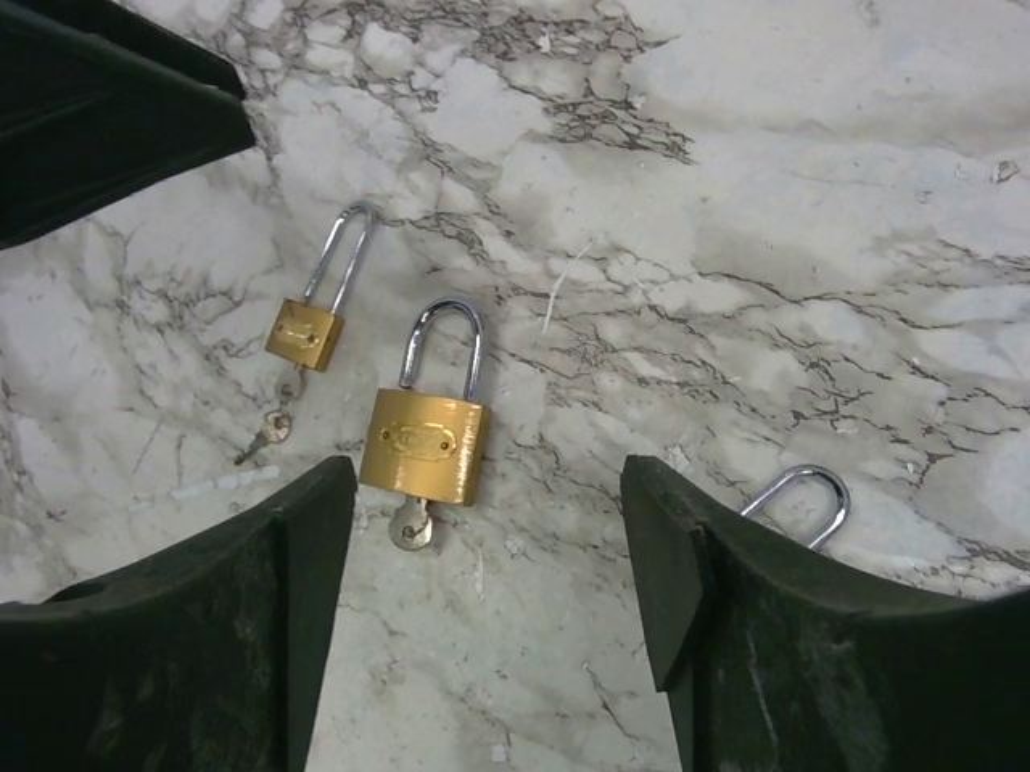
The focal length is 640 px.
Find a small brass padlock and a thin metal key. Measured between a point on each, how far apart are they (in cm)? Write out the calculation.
Small brass padlock: pixel (306, 330), depth ≈ 27.8 cm
Thin metal key: pixel (274, 433), depth ≈ 28.5 cm
Gap in the image plane ≈ 4.9 cm
Depth gap = 28.5 − 27.8 = 0.7 cm
Straight-line distance = √(gap in the image plane² + depth gap²) = √(4.9² + 0.7²) = 4.9 cm
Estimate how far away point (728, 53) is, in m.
0.250
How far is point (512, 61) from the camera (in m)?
0.283
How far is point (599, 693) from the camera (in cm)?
21.9
